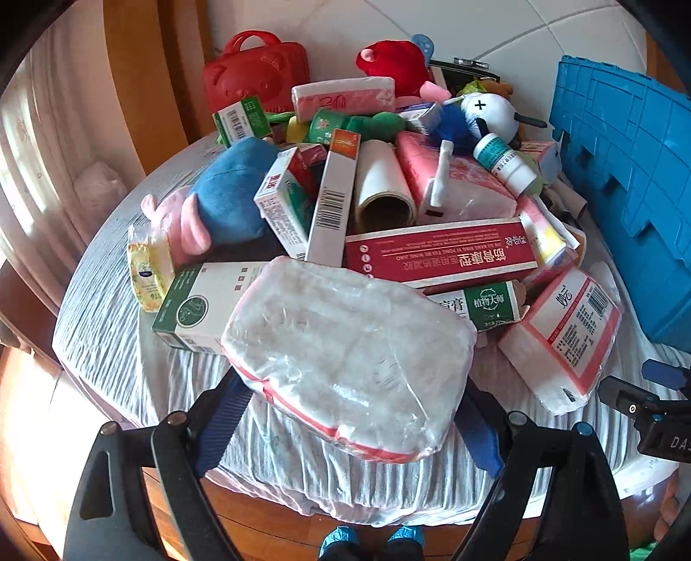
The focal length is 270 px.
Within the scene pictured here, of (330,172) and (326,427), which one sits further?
(330,172)

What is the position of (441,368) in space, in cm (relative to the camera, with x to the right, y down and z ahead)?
(2.9, 2.3, 7.4)

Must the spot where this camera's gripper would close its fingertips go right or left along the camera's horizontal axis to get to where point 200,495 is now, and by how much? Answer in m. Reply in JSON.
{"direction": "left", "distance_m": 0.034}

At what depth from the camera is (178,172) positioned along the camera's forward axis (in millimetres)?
454

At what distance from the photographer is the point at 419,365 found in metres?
0.07

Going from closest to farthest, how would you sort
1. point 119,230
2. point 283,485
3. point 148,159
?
1. point 283,485
2. point 119,230
3. point 148,159

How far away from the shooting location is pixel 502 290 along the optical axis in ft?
0.53

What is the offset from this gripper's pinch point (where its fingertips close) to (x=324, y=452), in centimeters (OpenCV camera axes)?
(-1.3, 7.2, 2.1)

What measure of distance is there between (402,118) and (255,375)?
0.906 ft

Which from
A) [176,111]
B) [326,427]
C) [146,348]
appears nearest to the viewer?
[326,427]

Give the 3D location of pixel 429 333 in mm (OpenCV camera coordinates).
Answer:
(27, 13, 80)

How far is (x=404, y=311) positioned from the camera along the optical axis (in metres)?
0.08

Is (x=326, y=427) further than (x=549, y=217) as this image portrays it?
No

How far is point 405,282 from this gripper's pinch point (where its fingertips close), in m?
0.07

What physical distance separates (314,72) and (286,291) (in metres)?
0.83

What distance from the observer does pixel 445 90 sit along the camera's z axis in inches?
10.22

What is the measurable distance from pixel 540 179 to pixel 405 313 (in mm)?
254

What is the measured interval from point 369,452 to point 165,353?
0.22 meters

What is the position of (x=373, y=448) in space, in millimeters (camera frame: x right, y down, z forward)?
(8, 44, 65)

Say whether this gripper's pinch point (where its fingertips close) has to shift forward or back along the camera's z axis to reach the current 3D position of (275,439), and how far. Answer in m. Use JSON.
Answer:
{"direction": "forward", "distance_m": 0.026}

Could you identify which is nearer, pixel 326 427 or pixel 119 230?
pixel 326 427

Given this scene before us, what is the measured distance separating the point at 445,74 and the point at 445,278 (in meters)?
0.61

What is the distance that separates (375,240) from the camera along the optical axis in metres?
0.17

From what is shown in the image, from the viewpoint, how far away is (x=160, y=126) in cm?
62.4

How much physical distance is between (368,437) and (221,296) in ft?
0.55

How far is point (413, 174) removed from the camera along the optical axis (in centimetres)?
18.9

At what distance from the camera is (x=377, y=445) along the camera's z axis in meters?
0.07
